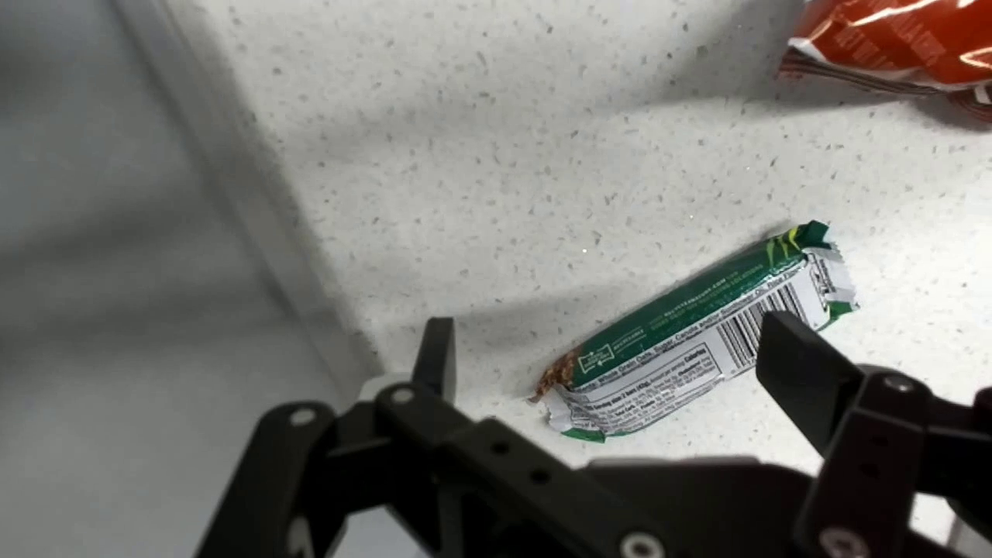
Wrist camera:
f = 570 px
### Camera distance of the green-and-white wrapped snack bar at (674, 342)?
21.5 cm

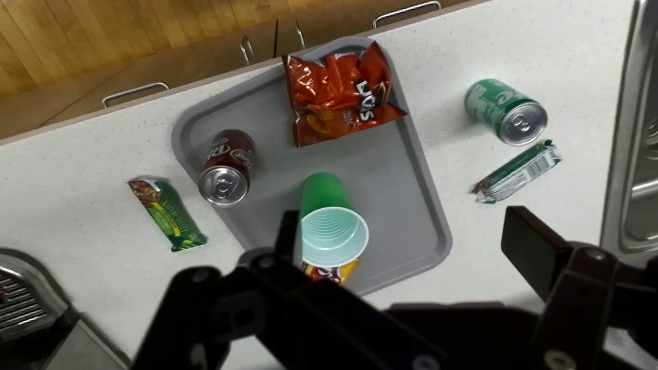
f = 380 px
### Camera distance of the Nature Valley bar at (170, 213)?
52.3 cm

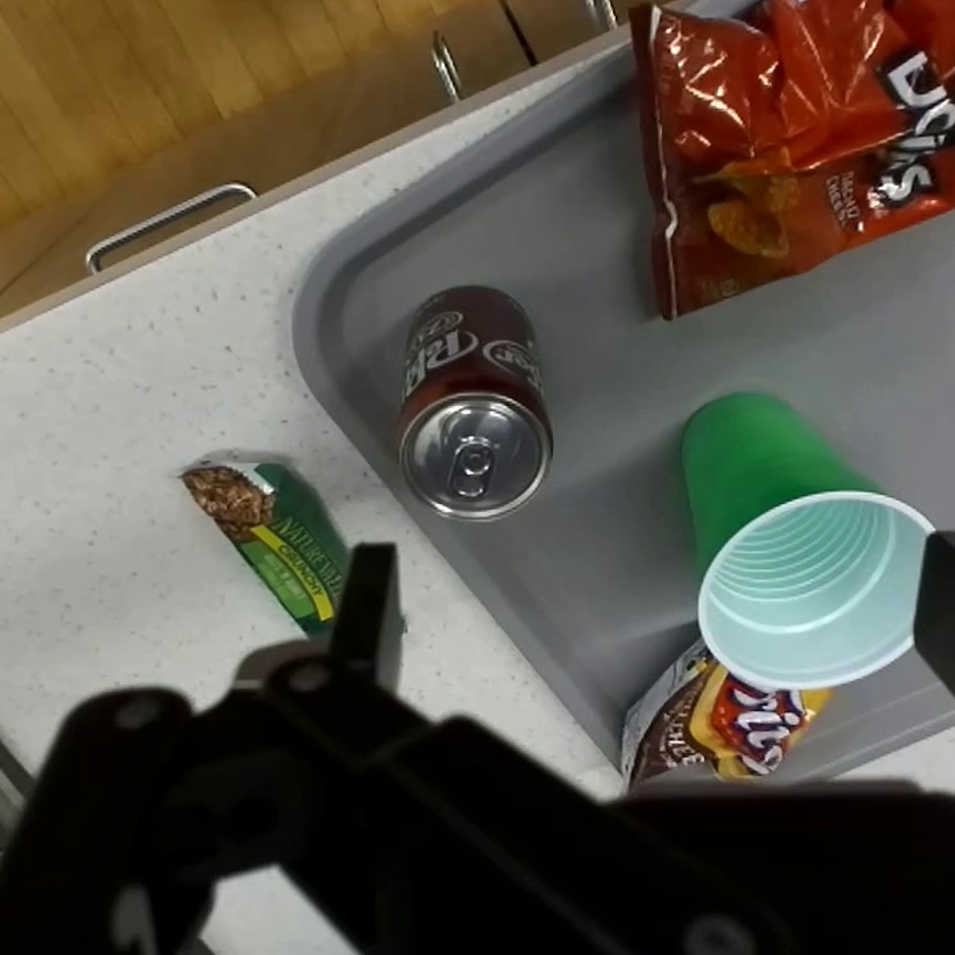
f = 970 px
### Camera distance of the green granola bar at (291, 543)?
46.1 cm

